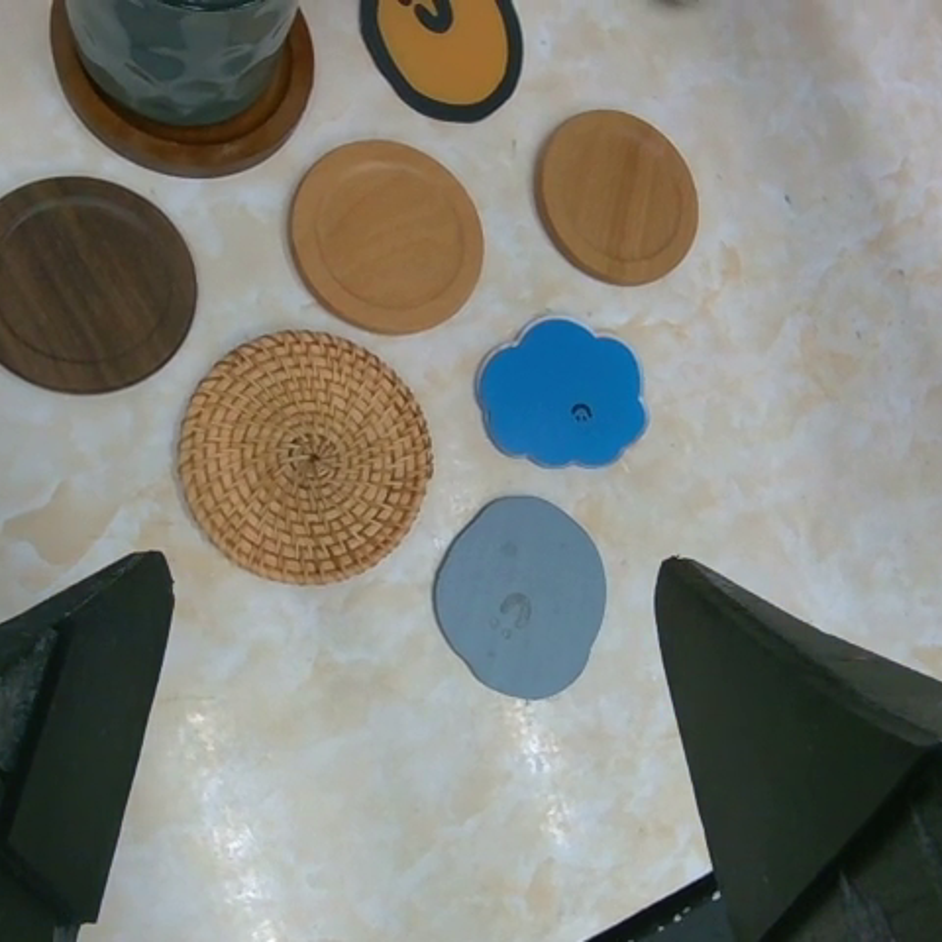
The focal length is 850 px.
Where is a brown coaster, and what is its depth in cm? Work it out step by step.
Position in the image: (77, 269)
Opposite edges: (76, 177), (76, 391)
Apparent size = 391 - 177 = 214 px
Physical size ~ 8.8 cm
Distance from the camera = focal length * physical size / apparent size = 850 * 8.8 / 214 = 35.0 cm
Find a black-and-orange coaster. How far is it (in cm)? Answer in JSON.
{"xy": [446, 48], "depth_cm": 40.6}
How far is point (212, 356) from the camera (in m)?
0.356
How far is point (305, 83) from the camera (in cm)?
37.6
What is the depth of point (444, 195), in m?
0.391
